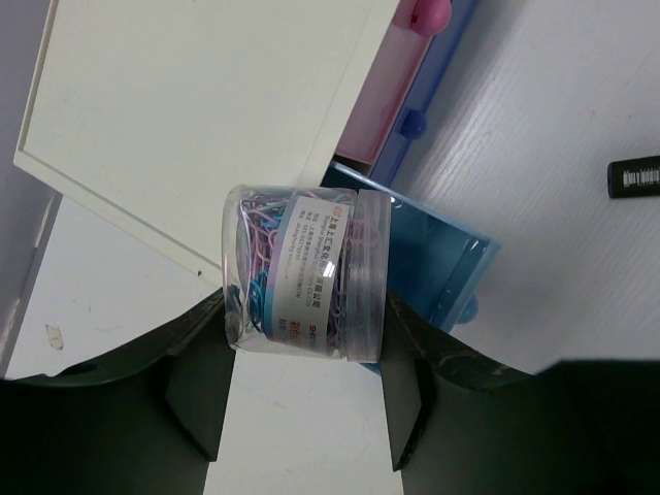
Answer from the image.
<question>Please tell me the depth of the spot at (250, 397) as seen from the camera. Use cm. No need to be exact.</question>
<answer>38</answer>
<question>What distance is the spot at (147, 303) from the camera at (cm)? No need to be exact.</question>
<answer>41</answer>
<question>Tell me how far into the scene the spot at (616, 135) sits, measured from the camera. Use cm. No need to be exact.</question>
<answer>26</answer>
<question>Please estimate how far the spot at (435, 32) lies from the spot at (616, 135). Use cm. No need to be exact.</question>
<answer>16</answer>
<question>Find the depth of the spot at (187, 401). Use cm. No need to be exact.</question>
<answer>9</answer>
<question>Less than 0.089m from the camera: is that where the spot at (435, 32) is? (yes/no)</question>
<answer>no</answer>
